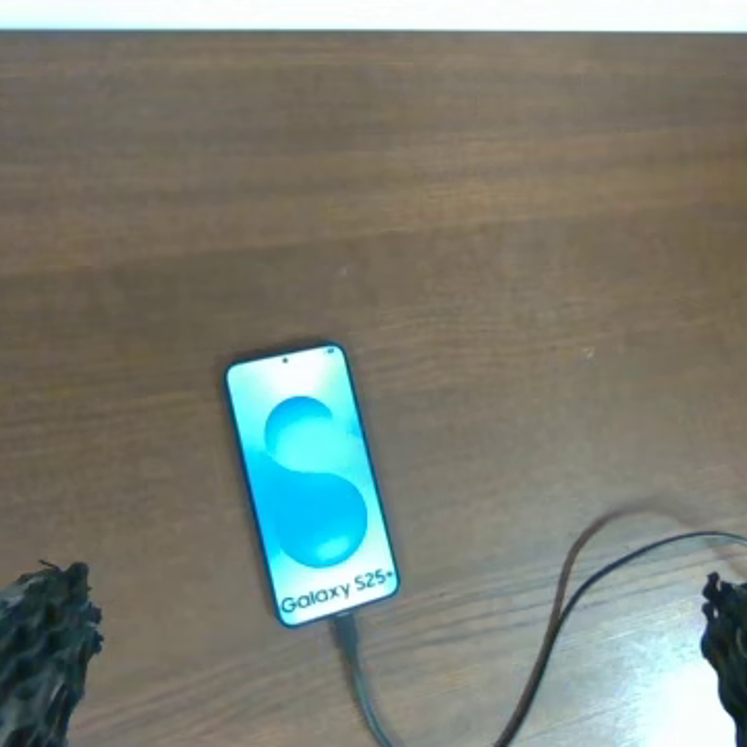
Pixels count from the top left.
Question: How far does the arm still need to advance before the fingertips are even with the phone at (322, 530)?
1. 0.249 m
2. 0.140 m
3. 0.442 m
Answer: 1. 0.249 m

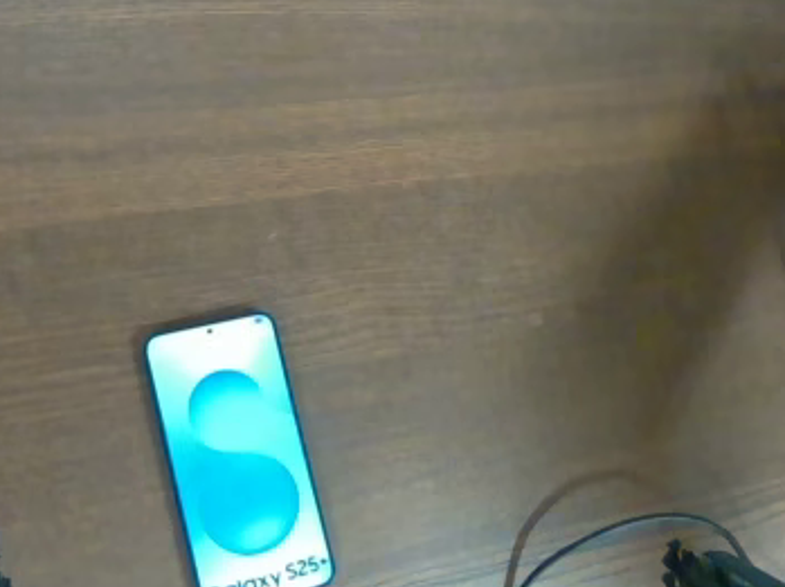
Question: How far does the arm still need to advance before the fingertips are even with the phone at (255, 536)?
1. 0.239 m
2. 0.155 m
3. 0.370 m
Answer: 1. 0.239 m

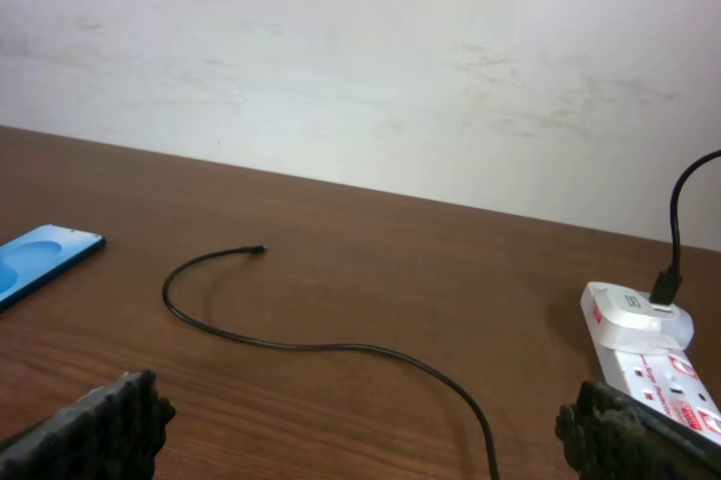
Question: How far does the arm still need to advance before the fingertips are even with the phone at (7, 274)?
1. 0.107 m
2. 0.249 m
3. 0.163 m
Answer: 2. 0.249 m

